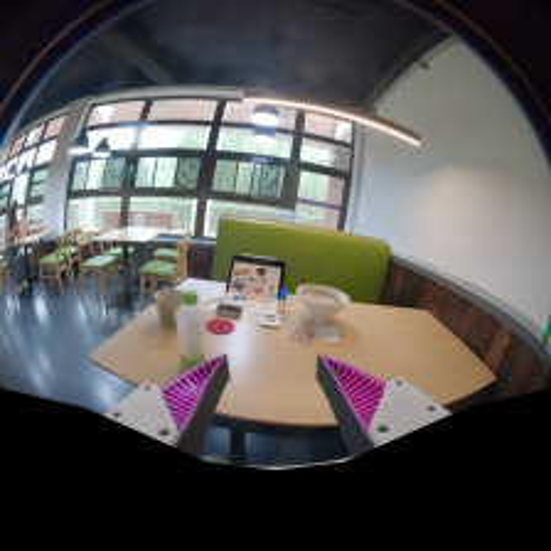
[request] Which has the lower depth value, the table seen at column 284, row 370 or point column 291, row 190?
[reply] It's the table seen at column 284, row 370.
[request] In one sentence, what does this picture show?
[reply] It shows a two-fingered gripper in front of a wooden table with assorted items on it, in a dining area with green seating and large windows.
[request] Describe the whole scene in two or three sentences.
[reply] A light wooden table in a cafe-like room holds a bottle with a green cap, a bowl, a red round item, a sticker-covered laptop or tablet and a few small objects. Behind it are a green bench seat, large dark-framed windows, and more tables with green-cushioned chairs. Two gripper fingers with magenta ribbed insides reach in from the bottom of the view.
